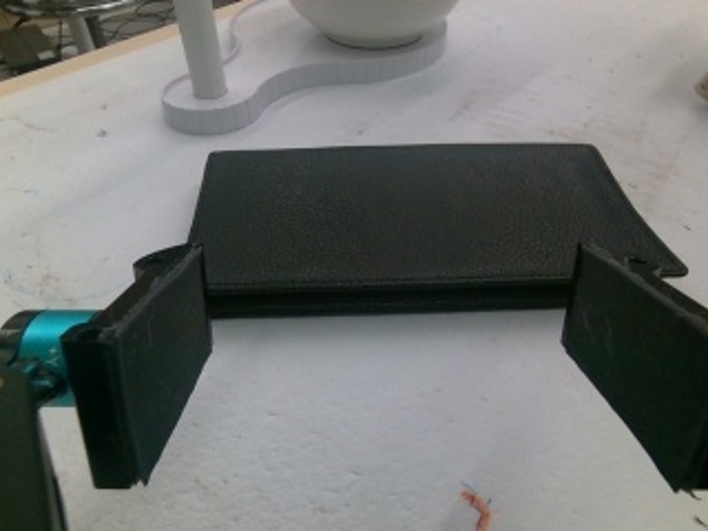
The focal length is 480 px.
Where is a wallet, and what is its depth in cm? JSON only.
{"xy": [370, 228], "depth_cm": 19.4}
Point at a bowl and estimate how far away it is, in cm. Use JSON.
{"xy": [363, 23], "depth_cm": 31.0}
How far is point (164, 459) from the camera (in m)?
0.14
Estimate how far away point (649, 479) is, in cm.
14.2
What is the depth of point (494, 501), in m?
0.14
